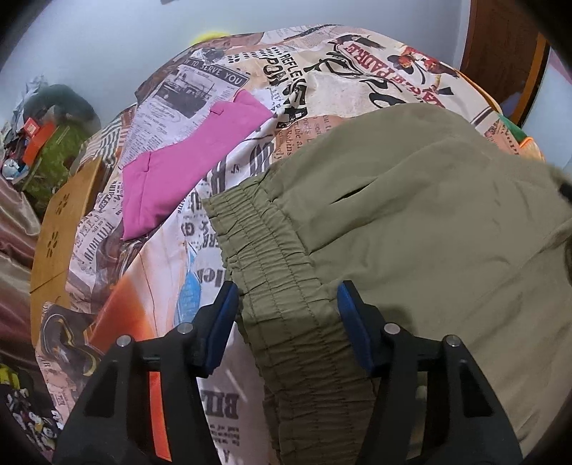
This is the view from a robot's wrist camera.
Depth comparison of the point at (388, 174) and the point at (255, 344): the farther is the point at (388, 174).
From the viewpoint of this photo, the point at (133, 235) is 9.1 inches away.
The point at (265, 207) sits 6.1 inches from the camera.
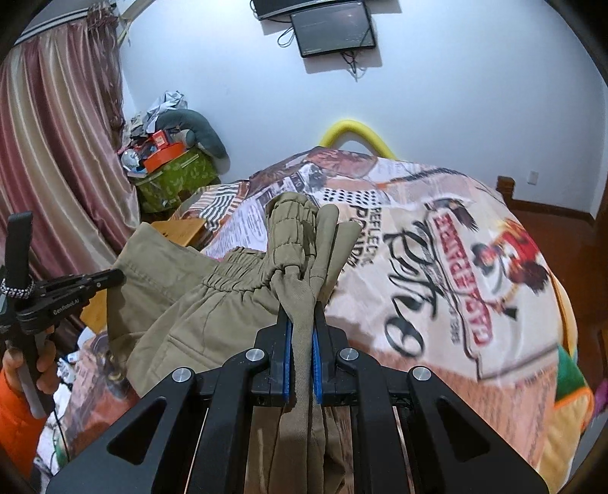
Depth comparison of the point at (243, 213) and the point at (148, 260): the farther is the point at (243, 213).
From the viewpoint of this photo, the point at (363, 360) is 2.9 inches away.
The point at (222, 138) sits 57.2 inches from the camera.
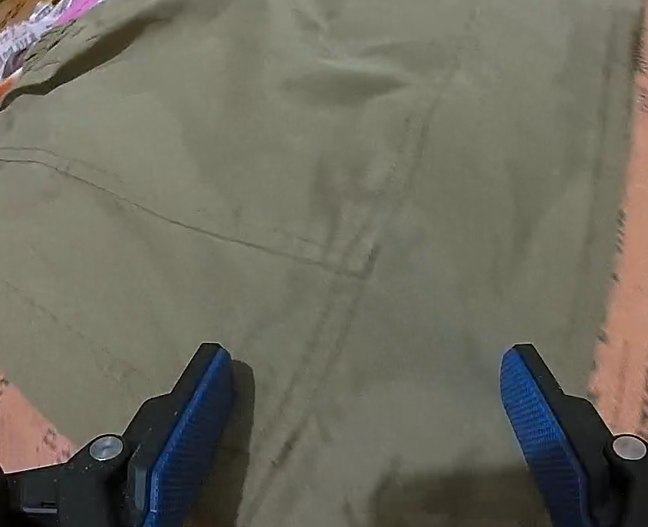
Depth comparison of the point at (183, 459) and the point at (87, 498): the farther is the point at (183, 459).
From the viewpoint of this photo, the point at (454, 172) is 5.6 inches away.
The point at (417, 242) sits 5.2 inches from the camera.
